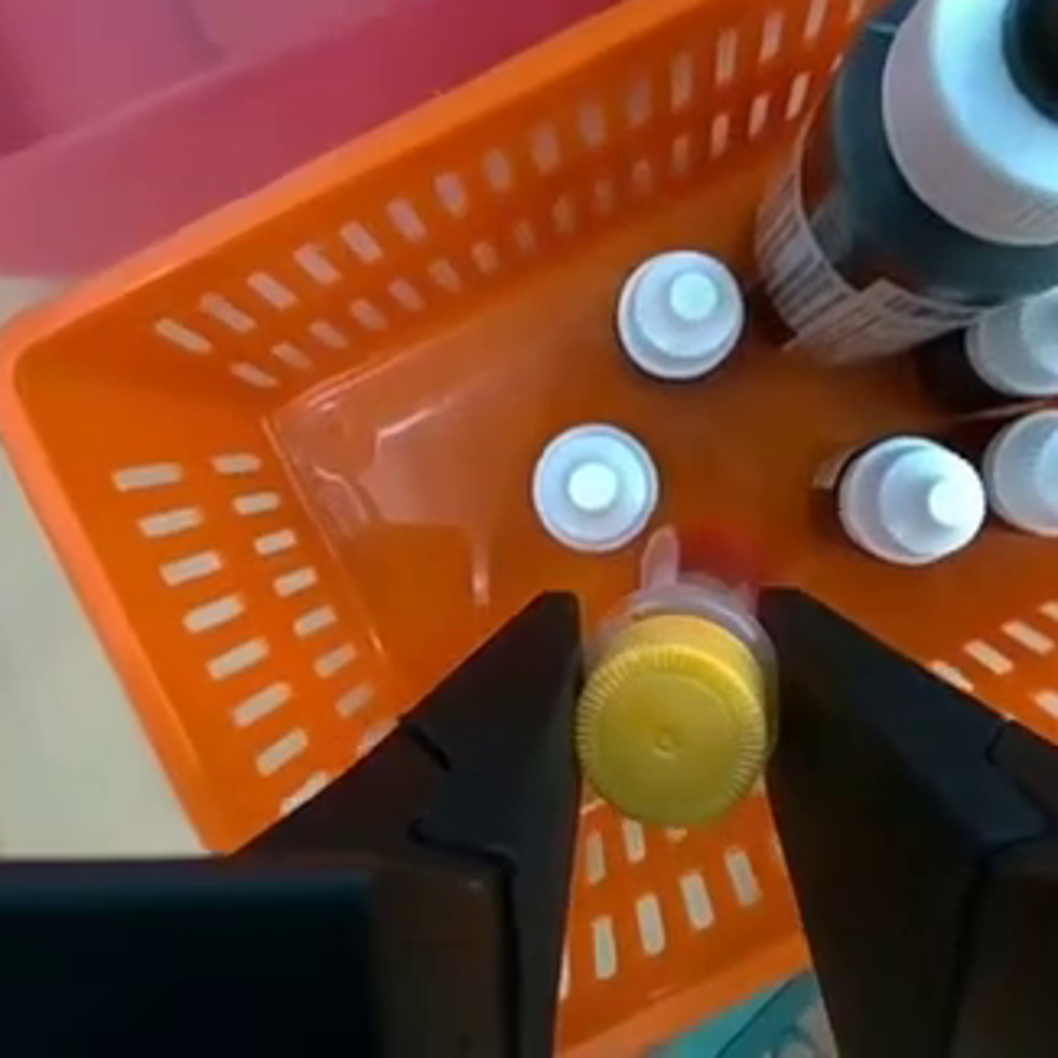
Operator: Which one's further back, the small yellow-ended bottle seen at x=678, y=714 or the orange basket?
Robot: The orange basket.
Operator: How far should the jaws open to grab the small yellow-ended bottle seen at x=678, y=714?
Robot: 15 mm.
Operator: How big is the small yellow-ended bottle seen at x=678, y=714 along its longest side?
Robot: 22 mm.
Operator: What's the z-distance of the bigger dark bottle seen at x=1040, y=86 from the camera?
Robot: 85 mm.
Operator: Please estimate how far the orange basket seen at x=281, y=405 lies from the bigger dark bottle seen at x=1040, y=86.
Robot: 133 mm.
